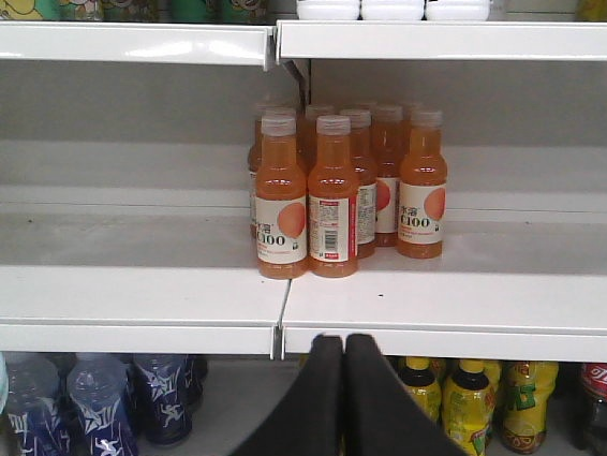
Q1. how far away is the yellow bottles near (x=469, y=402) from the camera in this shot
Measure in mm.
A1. 671

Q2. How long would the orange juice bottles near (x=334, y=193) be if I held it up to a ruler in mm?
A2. 199

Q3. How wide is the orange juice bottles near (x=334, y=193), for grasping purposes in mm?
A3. 58

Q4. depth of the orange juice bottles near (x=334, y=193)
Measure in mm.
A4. 631

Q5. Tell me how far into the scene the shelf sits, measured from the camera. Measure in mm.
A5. 596

